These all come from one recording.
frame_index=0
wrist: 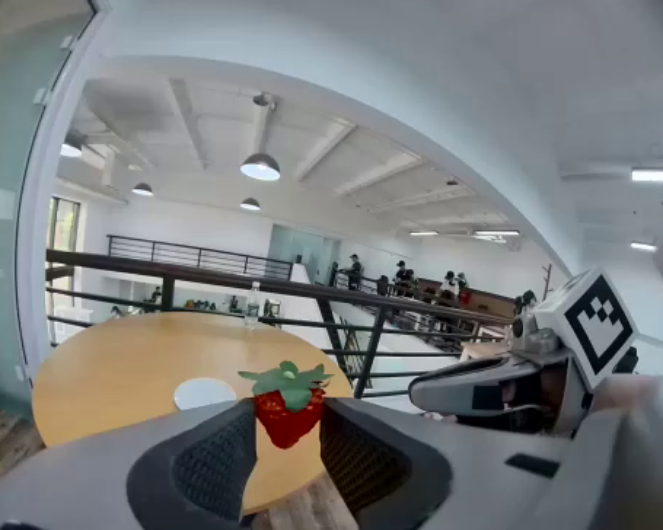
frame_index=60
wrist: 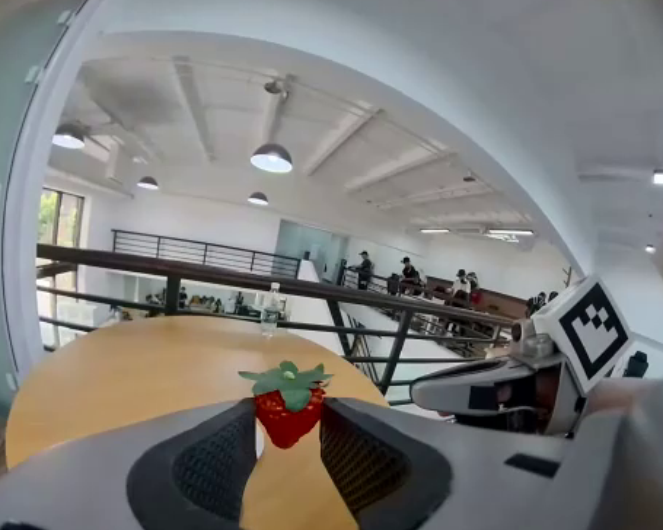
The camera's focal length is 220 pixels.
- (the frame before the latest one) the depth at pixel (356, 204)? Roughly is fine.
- 26 feet
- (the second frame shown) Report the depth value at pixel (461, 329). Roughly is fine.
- 13 feet
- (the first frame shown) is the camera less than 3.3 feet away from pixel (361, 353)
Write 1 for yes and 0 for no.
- 0
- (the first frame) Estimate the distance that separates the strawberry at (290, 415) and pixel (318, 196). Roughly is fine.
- 25 feet
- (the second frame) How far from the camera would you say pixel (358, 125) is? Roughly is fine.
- 13 feet
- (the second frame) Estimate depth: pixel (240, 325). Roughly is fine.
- 3 feet
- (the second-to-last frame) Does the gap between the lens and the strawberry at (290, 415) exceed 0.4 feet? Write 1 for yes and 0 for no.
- 0
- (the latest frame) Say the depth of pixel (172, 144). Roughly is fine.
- 15 feet
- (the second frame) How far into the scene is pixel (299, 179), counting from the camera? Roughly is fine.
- 22 feet
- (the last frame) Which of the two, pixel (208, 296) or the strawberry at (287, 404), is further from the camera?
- Pixel (208, 296)
